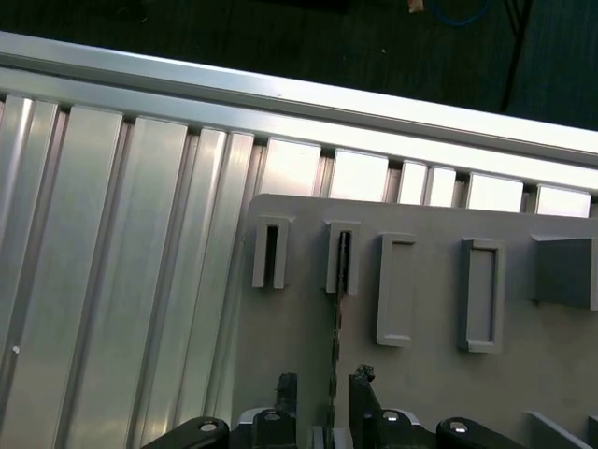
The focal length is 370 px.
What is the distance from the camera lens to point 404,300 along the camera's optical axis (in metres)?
0.19

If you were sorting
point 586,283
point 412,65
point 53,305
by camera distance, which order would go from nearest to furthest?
1. point 586,283
2. point 53,305
3. point 412,65

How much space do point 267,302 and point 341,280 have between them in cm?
4.7

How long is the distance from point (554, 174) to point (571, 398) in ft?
0.41

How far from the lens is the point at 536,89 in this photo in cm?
107.4

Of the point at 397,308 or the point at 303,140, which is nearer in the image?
the point at 397,308

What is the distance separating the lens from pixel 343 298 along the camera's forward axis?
20.2cm

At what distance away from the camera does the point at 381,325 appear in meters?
0.19

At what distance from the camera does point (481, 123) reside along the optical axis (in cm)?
21.3

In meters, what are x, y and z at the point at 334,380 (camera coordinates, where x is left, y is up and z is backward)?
(-0.019, -0.077, -0.189)

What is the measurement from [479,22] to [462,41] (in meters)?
0.08

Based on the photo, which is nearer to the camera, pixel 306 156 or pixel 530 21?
pixel 306 156

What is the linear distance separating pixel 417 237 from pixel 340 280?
5.5cm

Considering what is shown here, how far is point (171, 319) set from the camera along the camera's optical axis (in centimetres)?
20.8

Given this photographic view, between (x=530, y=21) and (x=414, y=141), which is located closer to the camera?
(x=414, y=141)

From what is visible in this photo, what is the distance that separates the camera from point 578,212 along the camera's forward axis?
0.689 feet

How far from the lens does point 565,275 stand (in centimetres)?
17.8

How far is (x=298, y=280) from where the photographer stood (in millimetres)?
203

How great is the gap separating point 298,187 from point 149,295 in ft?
0.34

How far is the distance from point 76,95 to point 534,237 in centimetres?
27.4

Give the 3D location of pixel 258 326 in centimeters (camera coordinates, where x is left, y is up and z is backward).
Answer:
(2.1, -5.3, -20.2)

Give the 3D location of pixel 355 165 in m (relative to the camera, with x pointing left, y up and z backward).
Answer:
(-0.033, 0.037, -0.213)

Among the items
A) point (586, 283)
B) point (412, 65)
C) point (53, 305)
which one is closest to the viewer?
point (586, 283)
